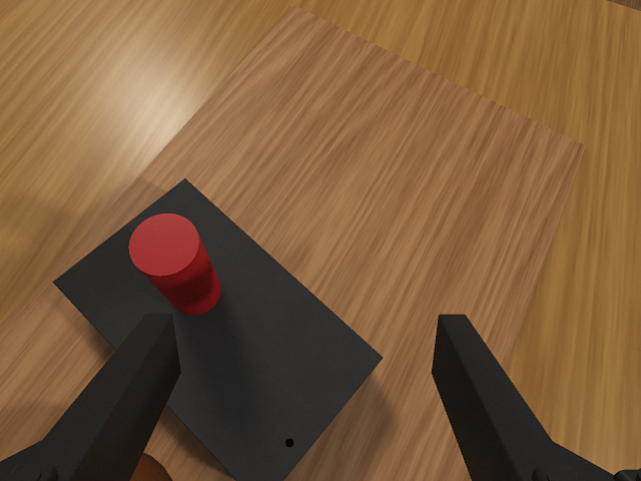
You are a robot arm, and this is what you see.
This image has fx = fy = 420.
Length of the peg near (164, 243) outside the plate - 68 mm
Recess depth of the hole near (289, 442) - 6 mm
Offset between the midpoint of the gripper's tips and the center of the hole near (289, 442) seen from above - 31 mm
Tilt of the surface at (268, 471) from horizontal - 0°
